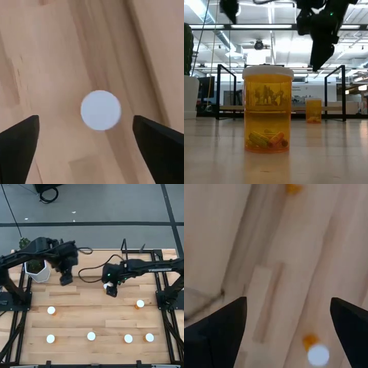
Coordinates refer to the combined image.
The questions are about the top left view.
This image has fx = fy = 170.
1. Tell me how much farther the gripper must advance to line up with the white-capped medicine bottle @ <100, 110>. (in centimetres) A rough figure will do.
7
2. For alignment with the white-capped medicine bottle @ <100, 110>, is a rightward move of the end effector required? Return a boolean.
true
